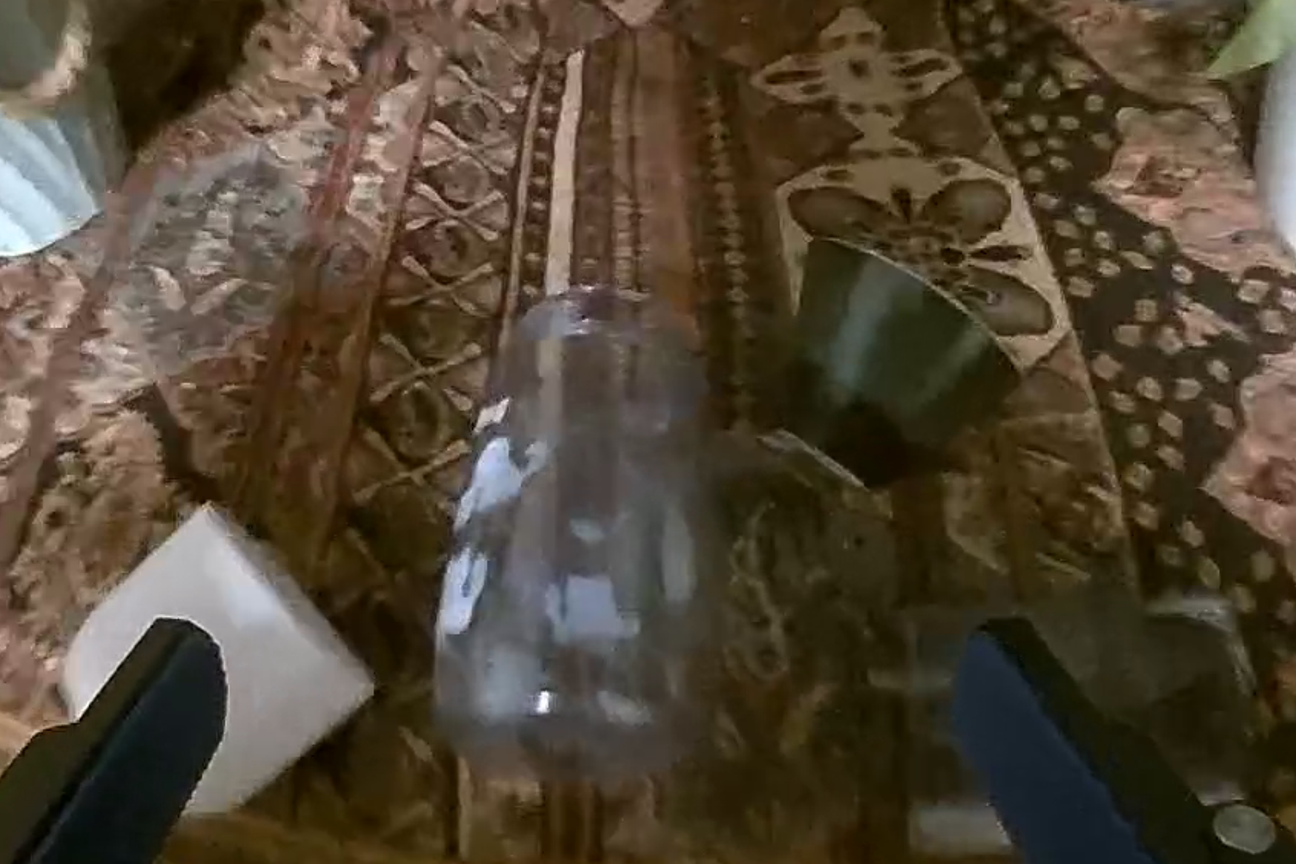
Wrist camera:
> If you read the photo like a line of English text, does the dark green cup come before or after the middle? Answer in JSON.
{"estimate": "after"}
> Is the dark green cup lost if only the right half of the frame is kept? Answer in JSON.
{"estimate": "no"}
